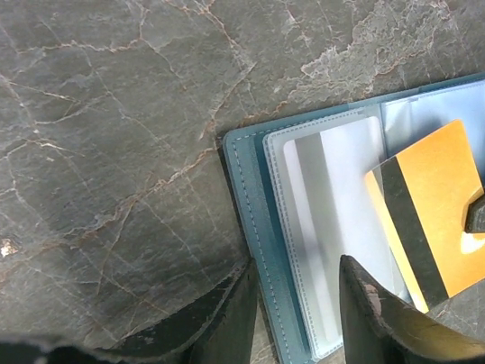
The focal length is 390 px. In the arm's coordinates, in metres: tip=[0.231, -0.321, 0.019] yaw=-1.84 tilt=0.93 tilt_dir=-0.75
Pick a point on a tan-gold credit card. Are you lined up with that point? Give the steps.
Tan-gold credit card: at (423, 185)
Spot straight below the gripper: (286, 262)
Offset right in the picture ~ 0.066 m
Offset up in the picture ~ 0.030 m
Picture right, in the arm's axes = (cos(yaw), sin(yaw)) = (cos(-1.84), sin(-1.84)) = (-0.266, -0.964)
Picture up, in the arm's axes = (-sin(yaw), cos(yaw)) = (0.964, -0.266)
Move = offset right * picture right + offset up * picture up = 0.066 * (-0.266, -0.964) + 0.030 * (0.964, -0.266) = (0.011, -0.072) m
Target = tip + move = (0.231, -0.321) + (0.011, -0.072) = (0.242, -0.393) m
Distance to move = sqrt(0.011**2 + (-0.072)**2) = 0.073 m
Lined up (within 0.02 m)? 0.073 >= 0.02, so no
